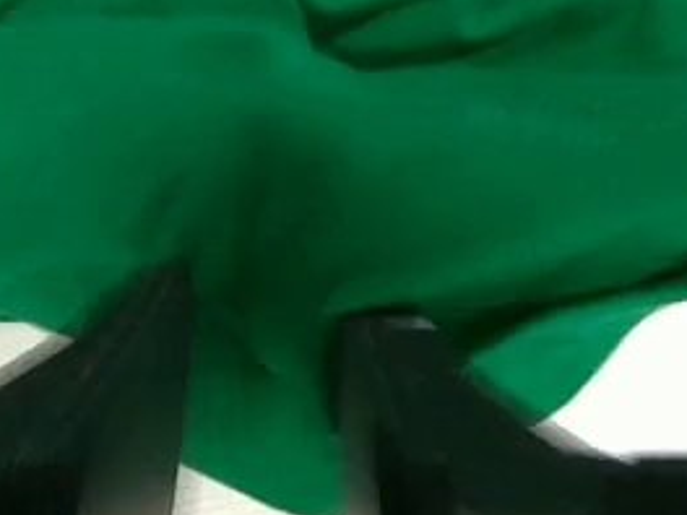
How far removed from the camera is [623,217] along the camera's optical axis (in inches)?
6.03

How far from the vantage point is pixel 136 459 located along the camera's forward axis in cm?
9.9

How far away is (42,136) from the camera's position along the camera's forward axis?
0.574 feet

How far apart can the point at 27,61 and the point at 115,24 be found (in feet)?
0.060

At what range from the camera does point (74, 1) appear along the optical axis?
0.649 ft

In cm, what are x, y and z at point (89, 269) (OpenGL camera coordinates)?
(-4.6, -0.2, -18.3)

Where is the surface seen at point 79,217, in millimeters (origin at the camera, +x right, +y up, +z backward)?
(-47, 7, -179)

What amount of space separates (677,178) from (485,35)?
0.077 meters

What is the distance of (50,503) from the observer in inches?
2.66

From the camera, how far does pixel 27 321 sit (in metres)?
0.193

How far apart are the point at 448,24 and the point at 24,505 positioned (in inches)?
6.75

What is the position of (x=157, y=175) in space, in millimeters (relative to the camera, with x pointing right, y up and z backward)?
(-33, 14, -176)

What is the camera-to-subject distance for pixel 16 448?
0.080 metres

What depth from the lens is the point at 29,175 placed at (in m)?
0.177

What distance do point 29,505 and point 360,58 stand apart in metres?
0.160

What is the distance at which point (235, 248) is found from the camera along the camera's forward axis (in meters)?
0.171
